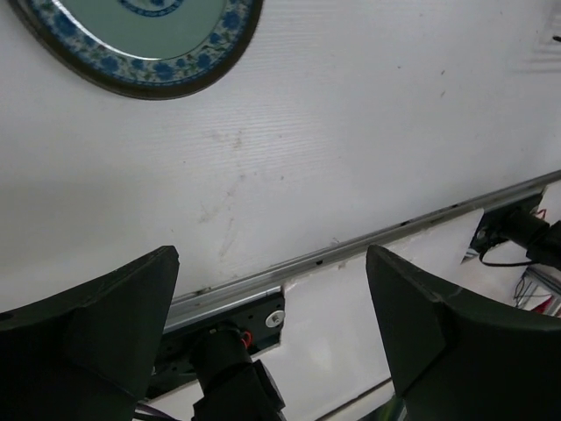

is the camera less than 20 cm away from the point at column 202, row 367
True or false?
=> false
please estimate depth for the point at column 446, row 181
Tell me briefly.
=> Roughly 50.2 cm.
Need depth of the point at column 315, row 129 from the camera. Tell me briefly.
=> Roughly 33.4 cm.
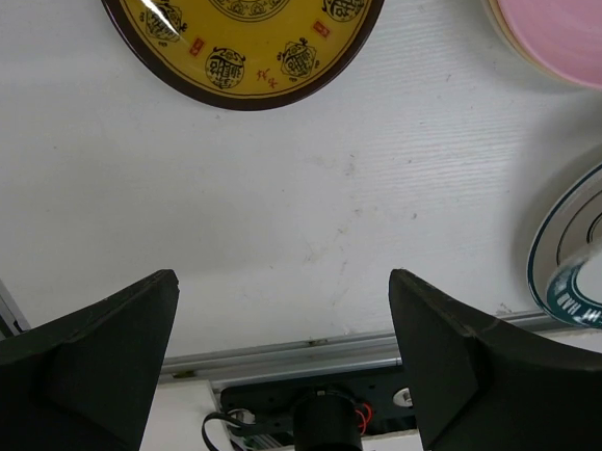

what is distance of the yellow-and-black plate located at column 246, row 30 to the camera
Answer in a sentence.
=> That's 23.0 cm.
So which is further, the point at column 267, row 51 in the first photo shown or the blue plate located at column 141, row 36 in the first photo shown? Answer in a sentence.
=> The point at column 267, row 51 in the first photo shown is farther.
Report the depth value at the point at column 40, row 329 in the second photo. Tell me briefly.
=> 9.0 cm from the camera.
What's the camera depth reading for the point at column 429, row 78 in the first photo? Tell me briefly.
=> Approximately 37.5 cm.
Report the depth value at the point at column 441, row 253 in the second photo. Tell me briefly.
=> 32.7 cm, roughly.
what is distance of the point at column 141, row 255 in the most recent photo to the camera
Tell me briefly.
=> Close to 31.1 cm.
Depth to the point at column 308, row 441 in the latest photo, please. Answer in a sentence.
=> The camera is 34.8 cm from the point at column 308, row 441 in the latest photo.
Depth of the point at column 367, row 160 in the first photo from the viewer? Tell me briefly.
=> 39.4 cm, roughly.
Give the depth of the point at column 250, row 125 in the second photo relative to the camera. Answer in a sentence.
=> The camera is 26.6 cm from the point at column 250, row 125 in the second photo.
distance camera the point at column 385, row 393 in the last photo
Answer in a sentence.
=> The camera is 41.0 cm from the point at column 385, row 393 in the last photo.
